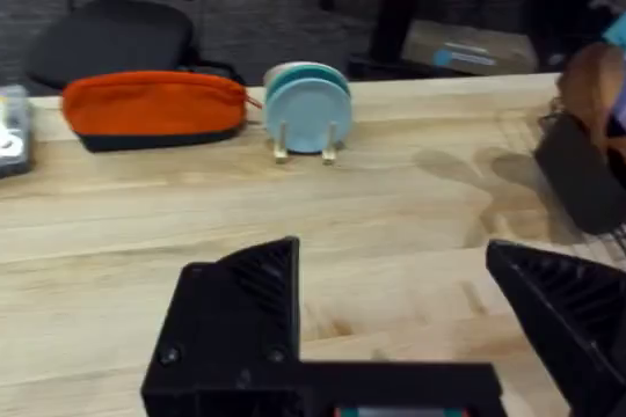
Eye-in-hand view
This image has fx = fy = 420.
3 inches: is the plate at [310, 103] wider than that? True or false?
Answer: true
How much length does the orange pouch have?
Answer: close to 9.2 inches
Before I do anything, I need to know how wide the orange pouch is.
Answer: Approximately 4.1 inches.
